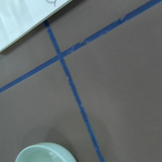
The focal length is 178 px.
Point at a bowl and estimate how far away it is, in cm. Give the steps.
Pixel: (46, 158)
Edges: (17, 155), (73, 155)
Span in the image = 73 - 17 = 56 px
Actual span ≈ 10.7 cm
Distance from the camera = focal length * actual span / span in the image = 178 * 10.7 / 56 = 34.0 cm
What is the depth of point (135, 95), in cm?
29.9
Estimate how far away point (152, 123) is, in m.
0.29
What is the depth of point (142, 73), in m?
0.29
